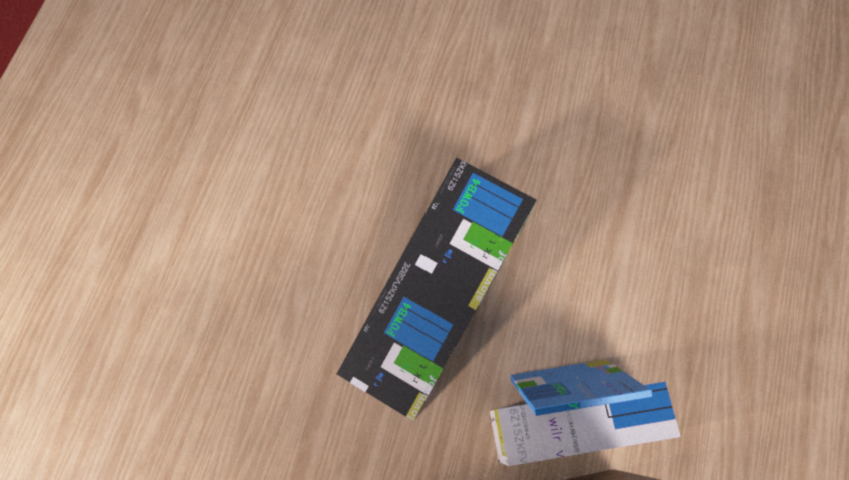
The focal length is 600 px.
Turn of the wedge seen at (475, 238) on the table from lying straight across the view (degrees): 60
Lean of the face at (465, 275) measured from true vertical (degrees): 73
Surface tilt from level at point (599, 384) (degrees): 70
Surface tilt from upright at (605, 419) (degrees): 90
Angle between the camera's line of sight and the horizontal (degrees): 73
